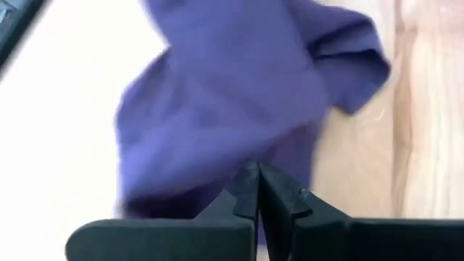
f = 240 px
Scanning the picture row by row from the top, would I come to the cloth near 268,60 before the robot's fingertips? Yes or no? Yes.
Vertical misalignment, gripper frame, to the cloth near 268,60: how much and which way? Target offset 4.8 cm up.
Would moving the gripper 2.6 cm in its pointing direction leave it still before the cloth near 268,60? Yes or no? yes
